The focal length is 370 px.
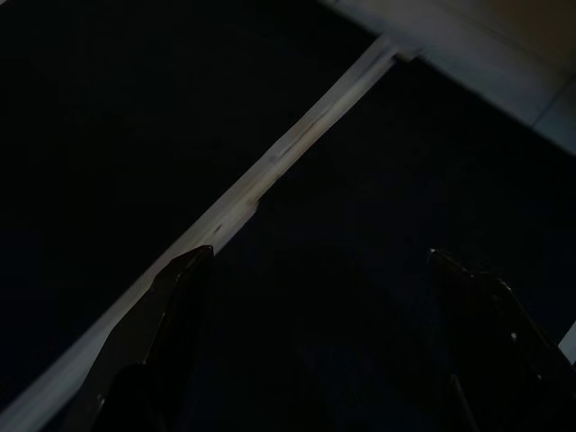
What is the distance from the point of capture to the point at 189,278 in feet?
0.279

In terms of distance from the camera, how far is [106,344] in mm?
72

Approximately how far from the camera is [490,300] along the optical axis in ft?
0.256

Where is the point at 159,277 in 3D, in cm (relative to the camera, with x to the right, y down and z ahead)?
(-3.1, 1.5, 8.7)

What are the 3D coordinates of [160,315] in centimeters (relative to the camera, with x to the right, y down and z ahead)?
(-2.6, 2.0, 7.2)

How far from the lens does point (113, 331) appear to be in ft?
0.245

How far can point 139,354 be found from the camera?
0.213ft

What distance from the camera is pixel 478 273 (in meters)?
0.088

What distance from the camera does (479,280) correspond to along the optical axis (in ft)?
0.279

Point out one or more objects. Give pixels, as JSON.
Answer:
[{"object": "white strip", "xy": [261, 175]}]

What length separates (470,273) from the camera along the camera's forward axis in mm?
90
